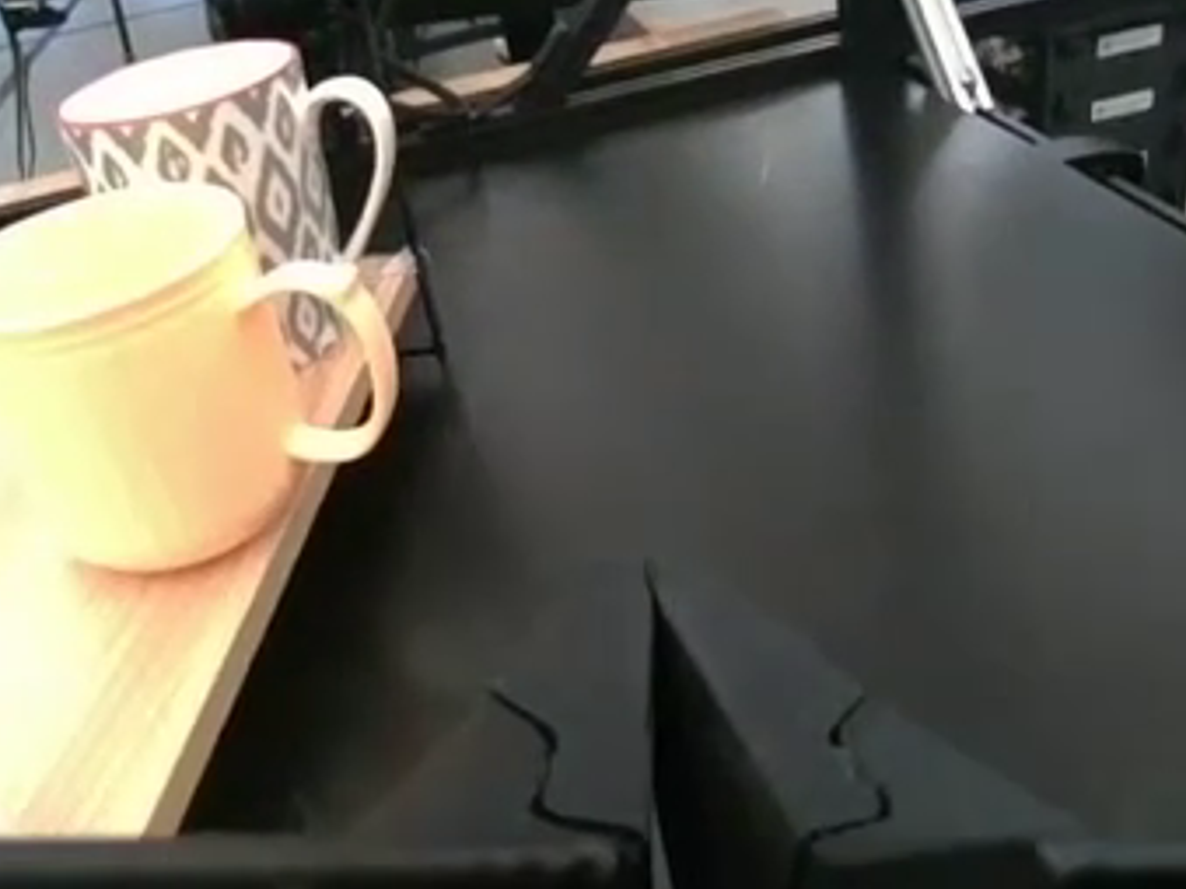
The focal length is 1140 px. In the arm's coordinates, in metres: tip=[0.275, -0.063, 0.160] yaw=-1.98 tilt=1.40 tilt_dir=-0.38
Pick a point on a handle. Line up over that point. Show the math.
Handle: pixel (316, 442)
Spot straight below the gripper: below the picture
Offset right in the picture ≈ -0.091 m
Offset up in the picture ≈ 0.192 m
Picture right, in the arm's axes = (cos(yaw), sin(yaw)) = (cos(-1.98), sin(-1.98)) = (-0.398, -0.917)
Picture up, in the arm's axes = (-sin(yaw), cos(yaw)) = (0.917, -0.398)
Move = offset right · picture right + offset up · picture up = -0.091 · (-0.398, -0.917) + 0.192 · (0.917, -0.398) = (0.212, 0.007) m
Target = tip + move = (0.275, -0.063) + (0.212, 0.007) = (0.487, -0.056) m
Distance to move = √(0.212² + 0.007²) = 0.212 m
Lined up already (within 0.02 m)? 0.212 ≥ 0.02, so no
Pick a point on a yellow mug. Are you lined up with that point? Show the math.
Yellow mug: pixel (99, 309)
Spot straight below the gripper: below the picture
Offset right in the picture ≈ -0.124 m
Offset up in the picture ≈ 0.163 m
Picture right, in the arm's axes = (cos(yaw), sin(yaw)) = (cos(-1.98), sin(-1.98)) = (-0.398, -0.917)
Picture up, in the arm's axes = (-sin(yaw), cos(yaw)) = (0.917, -0.398)
Move = offset right · picture right + offset up · picture up = -0.124 · (-0.398, -0.917) + 0.163 · (0.917, -0.398) = (0.199, 0.049) m
Target = tip + move = (0.275, -0.063) + (0.199, 0.049) = (0.474, -0.014) m
Distance to move = √(0.199² + 0.049²) = 0.205 m
Lined up (within 0.02 m)? 0.205 ≥ 0.02, so no
